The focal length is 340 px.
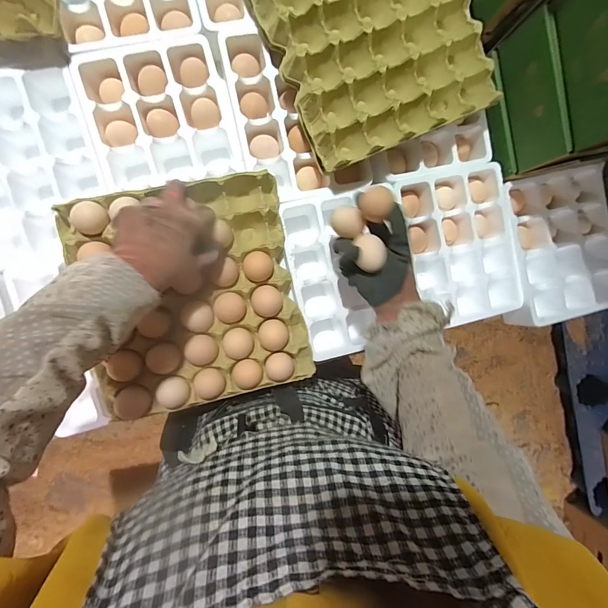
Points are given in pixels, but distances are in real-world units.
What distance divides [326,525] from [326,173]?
42.1 centimetres

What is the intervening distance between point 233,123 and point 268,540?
0.488m

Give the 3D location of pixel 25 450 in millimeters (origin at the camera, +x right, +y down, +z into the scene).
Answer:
(-218, 115, 265)

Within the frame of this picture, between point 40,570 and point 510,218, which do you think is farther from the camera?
point 510,218

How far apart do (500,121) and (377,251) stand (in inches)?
13.35

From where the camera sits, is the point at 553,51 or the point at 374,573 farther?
the point at 553,51

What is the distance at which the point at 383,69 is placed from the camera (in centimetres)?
44.8

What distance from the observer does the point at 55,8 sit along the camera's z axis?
0.417 m

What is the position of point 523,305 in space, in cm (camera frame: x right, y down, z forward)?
(37.1, 0.3, 57.1)

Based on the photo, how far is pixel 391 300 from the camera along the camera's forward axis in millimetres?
433

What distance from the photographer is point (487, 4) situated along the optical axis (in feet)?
1.626

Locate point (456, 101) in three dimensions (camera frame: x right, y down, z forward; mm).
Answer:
(223, -295, 493)

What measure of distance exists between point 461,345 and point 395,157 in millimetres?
1247

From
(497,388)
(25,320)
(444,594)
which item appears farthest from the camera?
(497,388)

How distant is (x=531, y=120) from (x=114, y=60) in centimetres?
58.2

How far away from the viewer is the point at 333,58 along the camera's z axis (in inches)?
17.73

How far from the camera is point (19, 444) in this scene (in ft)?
0.853

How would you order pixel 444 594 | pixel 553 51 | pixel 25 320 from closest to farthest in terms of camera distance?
pixel 444 594
pixel 25 320
pixel 553 51

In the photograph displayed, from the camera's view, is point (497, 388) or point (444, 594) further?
point (497, 388)

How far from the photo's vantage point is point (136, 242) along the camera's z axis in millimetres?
336

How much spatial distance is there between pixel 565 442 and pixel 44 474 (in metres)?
2.510

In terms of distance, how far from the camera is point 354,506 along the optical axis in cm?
22.5

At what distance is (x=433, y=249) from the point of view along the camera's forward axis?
55.2 cm
